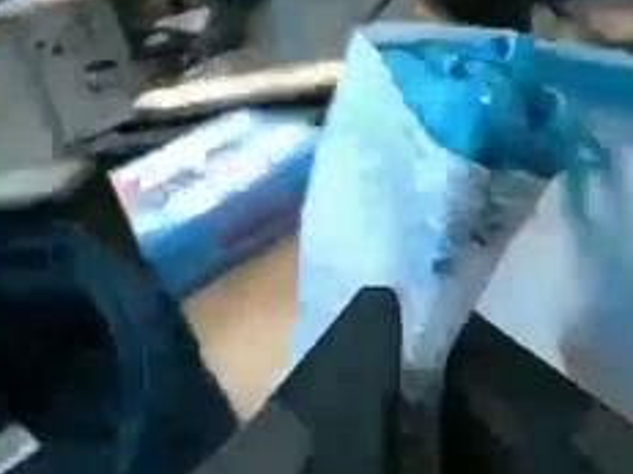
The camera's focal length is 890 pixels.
Operator: Estimate how far from the lens the small blue-white box at pixel (220, 193) is. Report lengths in millimeters. Roughly is fine. Say it as you would aloud.
Robot: Five hundred thirty-seven millimetres
Operator: For this image, is the camera closer to the point at (9, 152) or not, when compared with the point at (464, 190)?
Robot: No
Operator: depth of the point at (97, 406)
Report lengths in millimeters. Roughly is fine. Say it as you would aloud.
Robot: Four hundred six millimetres
